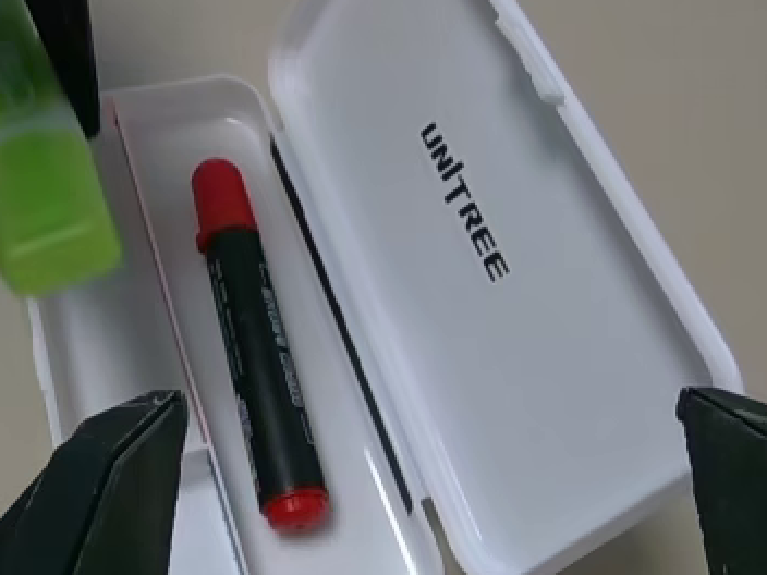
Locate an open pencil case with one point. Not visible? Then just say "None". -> [227, 417]
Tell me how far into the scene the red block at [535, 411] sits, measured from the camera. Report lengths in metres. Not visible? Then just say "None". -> None
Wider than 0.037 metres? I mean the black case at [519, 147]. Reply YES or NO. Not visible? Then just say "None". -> None
